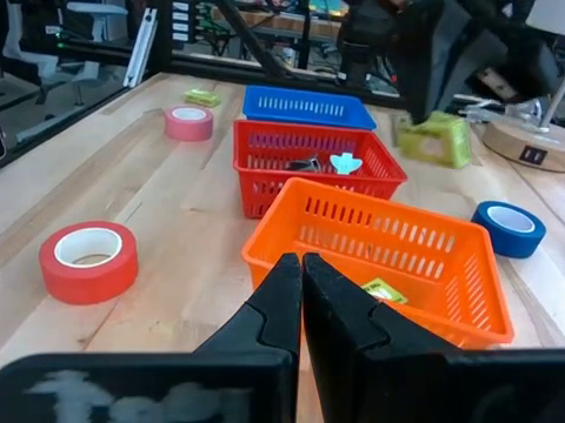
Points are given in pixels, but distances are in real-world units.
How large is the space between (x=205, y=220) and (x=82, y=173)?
0.479ft

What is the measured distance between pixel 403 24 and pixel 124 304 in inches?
10.73

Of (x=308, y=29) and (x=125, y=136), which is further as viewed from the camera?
(x=308, y=29)

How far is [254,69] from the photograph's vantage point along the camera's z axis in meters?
0.732

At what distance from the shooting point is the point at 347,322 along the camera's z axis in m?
0.066

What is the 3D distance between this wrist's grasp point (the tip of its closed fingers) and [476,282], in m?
0.192

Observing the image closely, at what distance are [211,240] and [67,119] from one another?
308 millimetres

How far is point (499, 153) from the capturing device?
0.578 m

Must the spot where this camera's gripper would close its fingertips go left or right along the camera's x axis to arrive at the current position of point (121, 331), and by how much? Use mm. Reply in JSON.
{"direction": "left", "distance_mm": 108}

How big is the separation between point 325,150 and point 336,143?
0.014 m

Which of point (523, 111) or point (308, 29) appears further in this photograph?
point (308, 29)

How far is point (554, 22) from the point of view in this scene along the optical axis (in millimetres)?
486

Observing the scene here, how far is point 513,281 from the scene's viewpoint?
13.05 inches

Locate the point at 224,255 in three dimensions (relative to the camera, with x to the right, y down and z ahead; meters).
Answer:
(-0.047, 0.036, 0.309)

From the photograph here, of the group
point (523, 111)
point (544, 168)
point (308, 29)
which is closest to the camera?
point (544, 168)

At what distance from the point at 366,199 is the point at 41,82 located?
309.4 centimetres

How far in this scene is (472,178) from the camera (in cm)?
49.7

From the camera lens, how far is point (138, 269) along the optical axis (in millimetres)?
278

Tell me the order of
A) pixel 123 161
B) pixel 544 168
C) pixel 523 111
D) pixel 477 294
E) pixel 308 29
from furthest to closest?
pixel 308 29
pixel 523 111
pixel 544 168
pixel 123 161
pixel 477 294

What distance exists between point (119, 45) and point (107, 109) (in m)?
0.302

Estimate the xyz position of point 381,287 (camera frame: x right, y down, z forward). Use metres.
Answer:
(0.074, 0.056, 0.286)

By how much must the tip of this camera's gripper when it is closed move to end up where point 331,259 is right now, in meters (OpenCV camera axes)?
(0.032, 0.021, 0.206)

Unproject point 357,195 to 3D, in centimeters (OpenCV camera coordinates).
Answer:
(5.8, -1.2, 30.1)

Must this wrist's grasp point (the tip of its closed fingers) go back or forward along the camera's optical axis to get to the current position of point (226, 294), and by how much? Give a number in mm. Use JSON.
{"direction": "forward", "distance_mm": 165}

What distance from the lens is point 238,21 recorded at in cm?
66.9

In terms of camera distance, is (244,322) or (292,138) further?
(292,138)

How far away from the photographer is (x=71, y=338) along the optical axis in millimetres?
227
